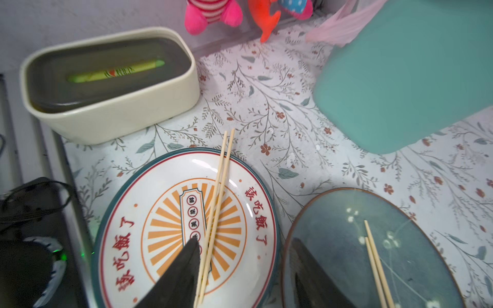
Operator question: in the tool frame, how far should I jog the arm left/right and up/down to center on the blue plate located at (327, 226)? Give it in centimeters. It's 10.8 centimeters right and 9.6 centimeters down in the gripper's frame.
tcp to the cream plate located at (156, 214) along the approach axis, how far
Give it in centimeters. 9.5 centimeters or so.
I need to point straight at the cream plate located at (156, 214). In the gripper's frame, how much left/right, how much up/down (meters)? You'd move 0.111 meters left and 0.074 meters down.
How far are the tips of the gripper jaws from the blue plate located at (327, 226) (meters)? roughly 0.175 meters
